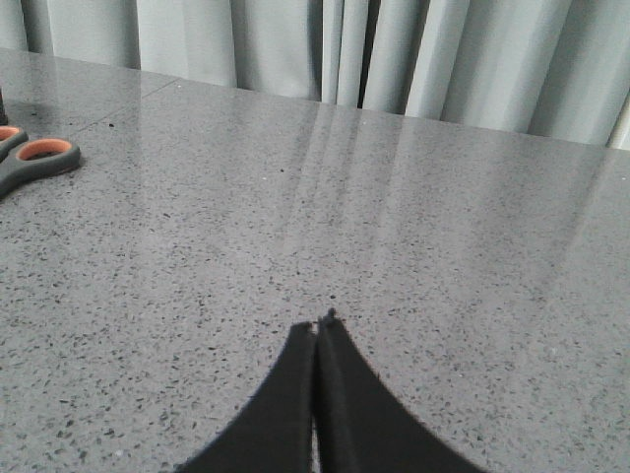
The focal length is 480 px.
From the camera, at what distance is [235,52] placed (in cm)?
64.6

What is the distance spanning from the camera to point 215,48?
63.2cm

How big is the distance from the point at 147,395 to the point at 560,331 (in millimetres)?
208

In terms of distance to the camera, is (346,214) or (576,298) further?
(346,214)

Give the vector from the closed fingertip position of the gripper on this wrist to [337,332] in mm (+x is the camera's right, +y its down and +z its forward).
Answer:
(3, -9, -12)

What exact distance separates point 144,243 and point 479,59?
1.703 ft

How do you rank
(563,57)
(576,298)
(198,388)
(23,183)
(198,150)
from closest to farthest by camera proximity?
(198,388)
(576,298)
(23,183)
(198,150)
(563,57)

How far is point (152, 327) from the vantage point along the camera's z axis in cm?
22.1

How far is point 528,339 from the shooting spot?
0.249m

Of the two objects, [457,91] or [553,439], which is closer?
[553,439]

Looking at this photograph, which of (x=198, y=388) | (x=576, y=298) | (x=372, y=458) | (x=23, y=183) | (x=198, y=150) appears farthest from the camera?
(x=198, y=150)

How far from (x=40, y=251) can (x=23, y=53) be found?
1.605ft

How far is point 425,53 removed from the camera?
61.0 centimetres

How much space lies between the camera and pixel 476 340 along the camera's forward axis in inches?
9.58

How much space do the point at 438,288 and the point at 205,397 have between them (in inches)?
5.86

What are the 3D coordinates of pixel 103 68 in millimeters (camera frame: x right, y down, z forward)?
(-272, -200, 616)

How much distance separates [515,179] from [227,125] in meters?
0.289

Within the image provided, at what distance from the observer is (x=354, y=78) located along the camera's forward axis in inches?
25.33

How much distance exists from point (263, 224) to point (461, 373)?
0.157 metres

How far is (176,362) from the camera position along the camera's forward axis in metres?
0.205

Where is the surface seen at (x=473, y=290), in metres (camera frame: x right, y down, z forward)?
(0.091, 0.037, 0.284)

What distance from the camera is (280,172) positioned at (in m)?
0.402

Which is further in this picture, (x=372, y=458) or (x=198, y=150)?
(x=198, y=150)

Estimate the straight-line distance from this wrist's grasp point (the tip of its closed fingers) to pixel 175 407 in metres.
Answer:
0.095

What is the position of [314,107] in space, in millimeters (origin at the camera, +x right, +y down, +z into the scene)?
(-5, -147, 598)

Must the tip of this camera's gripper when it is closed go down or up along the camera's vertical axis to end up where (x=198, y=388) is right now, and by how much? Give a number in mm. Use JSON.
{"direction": "down", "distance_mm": 33}

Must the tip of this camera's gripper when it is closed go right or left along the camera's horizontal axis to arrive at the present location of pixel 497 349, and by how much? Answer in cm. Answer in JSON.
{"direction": "right", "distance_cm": 8.7}
